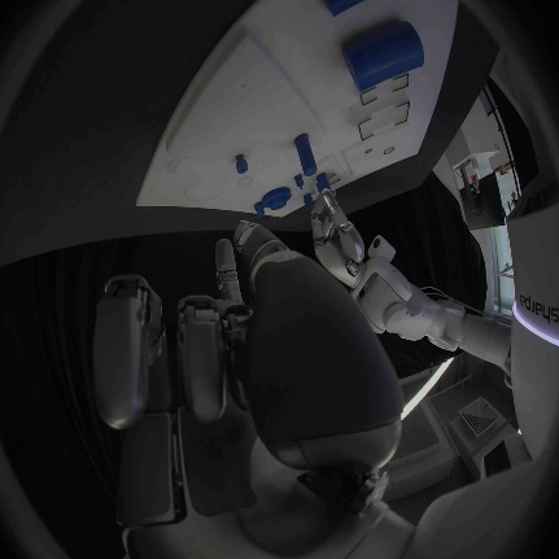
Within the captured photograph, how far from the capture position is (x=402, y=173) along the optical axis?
1.272ft

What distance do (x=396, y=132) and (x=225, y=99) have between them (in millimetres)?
257

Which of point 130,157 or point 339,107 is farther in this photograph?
point 339,107

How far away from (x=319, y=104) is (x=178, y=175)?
0.176 metres

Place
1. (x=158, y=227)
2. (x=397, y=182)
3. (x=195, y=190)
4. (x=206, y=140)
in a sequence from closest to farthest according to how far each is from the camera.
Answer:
(x=206, y=140)
(x=195, y=190)
(x=158, y=227)
(x=397, y=182)

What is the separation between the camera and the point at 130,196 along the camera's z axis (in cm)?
16.8

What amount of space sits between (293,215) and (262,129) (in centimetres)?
39.6

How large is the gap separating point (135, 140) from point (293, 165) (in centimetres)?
20.6

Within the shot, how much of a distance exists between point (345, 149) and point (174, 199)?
273 millimetres

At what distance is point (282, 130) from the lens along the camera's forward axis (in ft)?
0.516

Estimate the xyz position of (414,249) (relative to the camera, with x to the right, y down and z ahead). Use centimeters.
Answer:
(94.3, -16.7, 100.9)

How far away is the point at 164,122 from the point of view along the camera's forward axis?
11.1cm

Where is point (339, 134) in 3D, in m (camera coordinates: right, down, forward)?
(0.085, -0.160, 0.203)

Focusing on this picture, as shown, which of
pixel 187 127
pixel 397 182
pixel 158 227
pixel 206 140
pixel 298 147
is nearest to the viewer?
pixel 187 127

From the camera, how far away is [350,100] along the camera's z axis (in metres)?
0.146

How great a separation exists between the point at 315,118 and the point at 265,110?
0.061 m

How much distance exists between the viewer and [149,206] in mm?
210

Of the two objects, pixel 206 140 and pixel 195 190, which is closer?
pixel 206 140

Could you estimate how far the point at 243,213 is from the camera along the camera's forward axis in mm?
381

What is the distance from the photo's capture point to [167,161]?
148 mm

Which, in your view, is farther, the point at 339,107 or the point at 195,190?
the point at 195,190

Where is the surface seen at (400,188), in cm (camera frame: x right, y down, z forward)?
(44.5, -26.4, 52.3)

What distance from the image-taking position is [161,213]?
0.795ft
